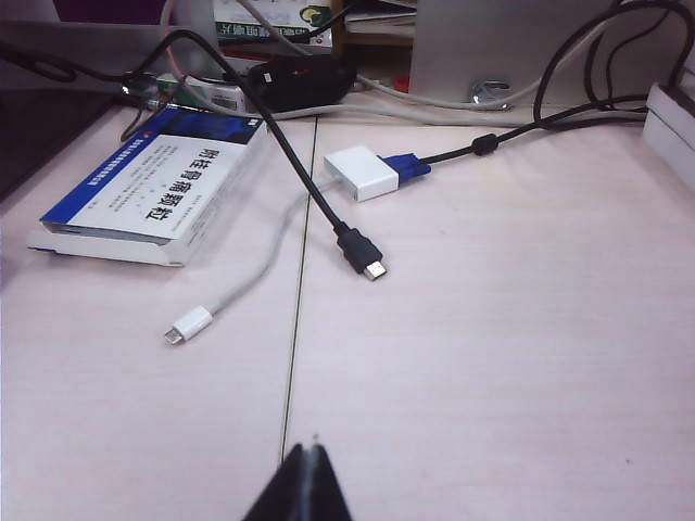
To grab the black plug at (364, 255), do I steer left or right?
A. left
B. right
Answer:
B
Hey, is the blue box at (153, 185) within 0.72 m of your fingertips right now?
A. Yes
B. No
Answer:
A
How long is a straight line from the fingertips to the white-and-blue adapter at (369, 170)?
A. 0.33 m
B. 0.74 m
C. 0.49 m
D. 1.12 m
Answer:
A
Tell me whether the jaws would still fall short of the black plug at (364, 255) once pushed 0.1 m along their axis.
A. Yes
B. No
Answer:
A
